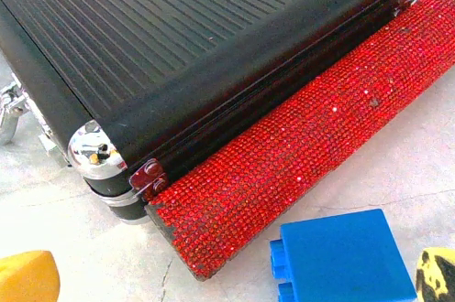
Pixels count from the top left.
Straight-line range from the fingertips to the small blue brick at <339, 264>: 5cm.
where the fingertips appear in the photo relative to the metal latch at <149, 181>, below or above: Below.
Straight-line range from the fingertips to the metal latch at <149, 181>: 6cm.
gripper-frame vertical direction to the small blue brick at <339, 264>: Down.
